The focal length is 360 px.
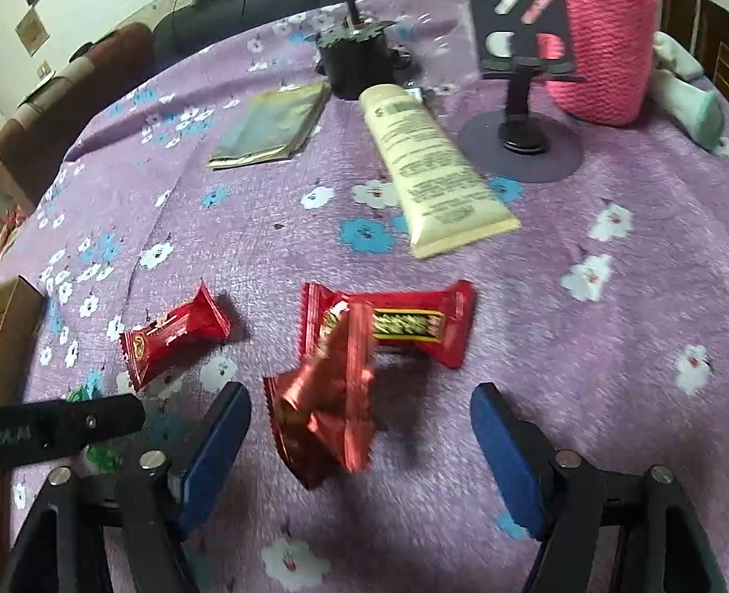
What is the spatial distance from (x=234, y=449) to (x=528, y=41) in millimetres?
223

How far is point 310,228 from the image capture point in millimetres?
187

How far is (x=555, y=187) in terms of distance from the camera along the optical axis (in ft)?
0.555

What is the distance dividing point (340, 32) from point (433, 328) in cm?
25.6

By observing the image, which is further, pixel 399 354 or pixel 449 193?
pixel 449 193

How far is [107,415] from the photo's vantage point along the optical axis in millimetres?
114

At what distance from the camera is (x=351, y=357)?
106 millimetres

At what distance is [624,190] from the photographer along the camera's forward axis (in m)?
0.149

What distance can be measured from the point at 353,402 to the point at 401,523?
0.165 ft

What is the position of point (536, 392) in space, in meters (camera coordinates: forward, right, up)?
(0.118, 0.064, -0.036)

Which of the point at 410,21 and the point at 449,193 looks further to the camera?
the point at 410,21

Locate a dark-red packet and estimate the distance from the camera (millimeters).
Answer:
(324,404), 103 millimeters

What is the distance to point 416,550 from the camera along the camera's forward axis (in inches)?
3.94

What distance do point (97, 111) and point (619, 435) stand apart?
1695 millimetres

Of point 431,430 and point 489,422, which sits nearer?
point 489,422

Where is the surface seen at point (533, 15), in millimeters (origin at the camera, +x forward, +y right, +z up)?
(128, 90, 146)

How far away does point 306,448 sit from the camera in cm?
11.5

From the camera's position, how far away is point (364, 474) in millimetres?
120
